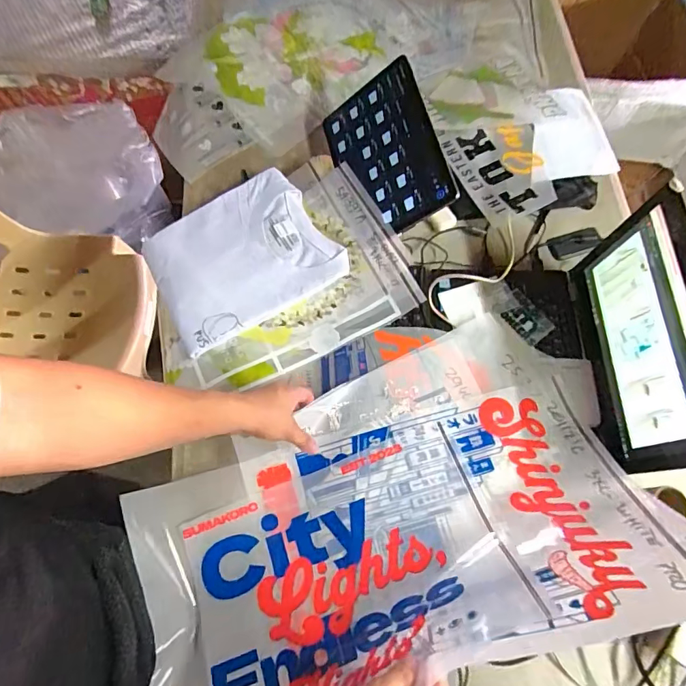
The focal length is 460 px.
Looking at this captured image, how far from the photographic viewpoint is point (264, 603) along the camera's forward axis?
21.35 inches

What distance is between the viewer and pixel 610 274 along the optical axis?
2.062 ft

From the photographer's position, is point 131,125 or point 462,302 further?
point 131,125

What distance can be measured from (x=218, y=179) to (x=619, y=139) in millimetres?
1427

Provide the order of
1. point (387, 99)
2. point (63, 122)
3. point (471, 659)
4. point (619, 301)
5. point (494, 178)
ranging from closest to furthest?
point (471, 659), point (619, 301), point (387, 99), point (494, 178), point (63, 122)

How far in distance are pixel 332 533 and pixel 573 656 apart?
313mm

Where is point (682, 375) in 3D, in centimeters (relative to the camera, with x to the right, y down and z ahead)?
(37.1, 3.5, 50.4)

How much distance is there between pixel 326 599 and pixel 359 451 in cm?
17.4

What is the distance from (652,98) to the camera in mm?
1333

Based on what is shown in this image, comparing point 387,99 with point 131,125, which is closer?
point 387,99

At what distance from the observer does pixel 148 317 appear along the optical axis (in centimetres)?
108.4

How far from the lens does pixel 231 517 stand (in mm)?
583

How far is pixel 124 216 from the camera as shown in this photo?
1.241 meters

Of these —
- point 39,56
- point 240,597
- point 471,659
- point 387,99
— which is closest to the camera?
point 471,659

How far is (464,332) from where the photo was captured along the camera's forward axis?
0.665m

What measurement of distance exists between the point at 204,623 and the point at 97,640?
143 mm

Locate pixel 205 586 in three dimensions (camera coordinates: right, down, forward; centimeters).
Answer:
(-16.7, 29.5, 55.5)

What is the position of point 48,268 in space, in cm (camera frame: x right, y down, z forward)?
(-71.8, -18.1, 109.4)

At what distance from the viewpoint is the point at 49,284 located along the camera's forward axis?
109.4 cm

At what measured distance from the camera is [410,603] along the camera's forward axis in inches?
20.43

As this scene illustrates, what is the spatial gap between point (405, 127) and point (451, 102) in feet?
0.726

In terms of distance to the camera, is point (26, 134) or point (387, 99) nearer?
point (387, 99)

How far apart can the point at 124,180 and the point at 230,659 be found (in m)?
1.094
